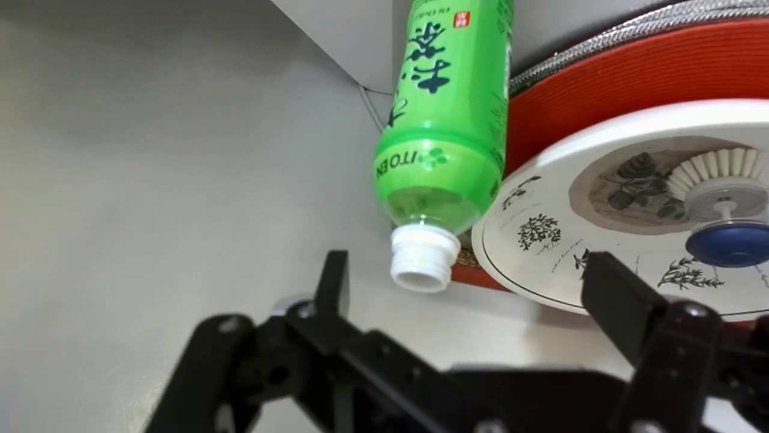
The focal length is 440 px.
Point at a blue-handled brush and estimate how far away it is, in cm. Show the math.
Position in the image: (727, 241)
Opposite edges: (718, 150), (718, 266)
Span in the image = 266 - 150 = 116 px
Actual span ≈ 9.0 cm
Distance = focal length × actual span / span in the image = 440 × 9.0 / 116 = 34.1 cm
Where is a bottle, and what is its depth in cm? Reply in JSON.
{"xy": [444, 109], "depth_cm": 22.5}
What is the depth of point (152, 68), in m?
0.804
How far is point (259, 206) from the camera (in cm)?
73.6
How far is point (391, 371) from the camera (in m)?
0.086
